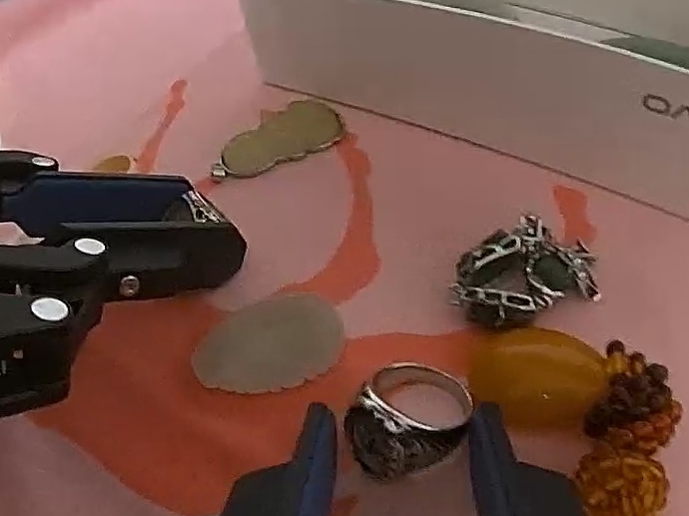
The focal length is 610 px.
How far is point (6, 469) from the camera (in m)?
0.132
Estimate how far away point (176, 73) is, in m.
0.242
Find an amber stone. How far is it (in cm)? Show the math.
Pixel: (542, 377)
Edges: (469, 378), (606, 378)
Apparent span = 606 - 469 = 137 px
True span ≈ 2.9 cm
Distance = focal length * true span / apparent span = 610 * 2.9 / 137 = 12.9 cm
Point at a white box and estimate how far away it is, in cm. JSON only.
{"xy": [464, 21], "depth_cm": 15.6}
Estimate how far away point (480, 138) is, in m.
0.186
